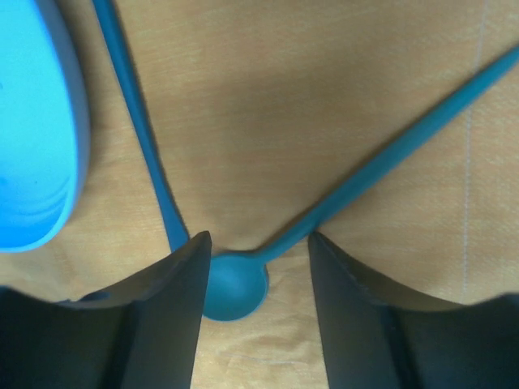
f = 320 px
The distance from the fingertips to the spoon at (238, 279) is 3.6 cm.
